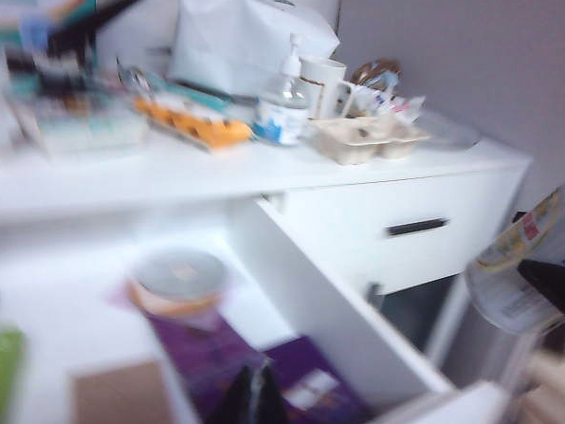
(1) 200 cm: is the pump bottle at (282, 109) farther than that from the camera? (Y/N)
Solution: N.
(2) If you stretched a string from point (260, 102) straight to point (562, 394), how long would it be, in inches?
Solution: Approximately 64.7 in.
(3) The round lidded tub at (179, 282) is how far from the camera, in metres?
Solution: Approximately 0.579 m.
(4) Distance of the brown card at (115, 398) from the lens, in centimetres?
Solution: Approximately 38.9 cm.
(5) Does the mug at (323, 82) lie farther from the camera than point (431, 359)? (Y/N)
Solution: N.
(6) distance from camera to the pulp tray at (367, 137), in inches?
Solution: Approximately 26.0 in.
